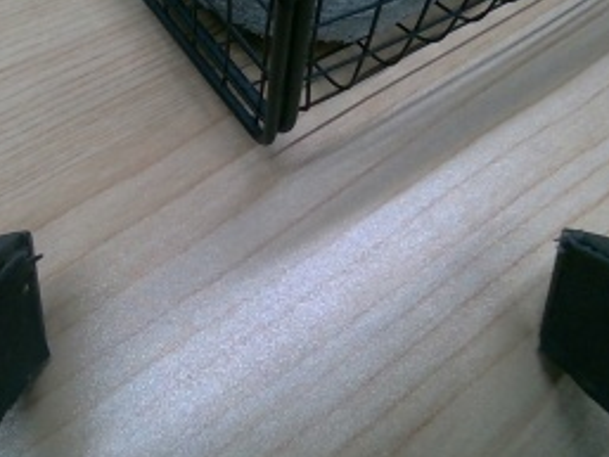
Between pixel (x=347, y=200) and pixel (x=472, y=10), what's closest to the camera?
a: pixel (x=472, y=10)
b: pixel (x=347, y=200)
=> b
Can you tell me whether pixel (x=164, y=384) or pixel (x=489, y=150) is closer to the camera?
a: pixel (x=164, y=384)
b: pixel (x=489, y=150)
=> a
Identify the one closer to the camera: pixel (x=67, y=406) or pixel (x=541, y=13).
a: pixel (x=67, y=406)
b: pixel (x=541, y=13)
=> a
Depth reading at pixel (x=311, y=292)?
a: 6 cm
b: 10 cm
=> b
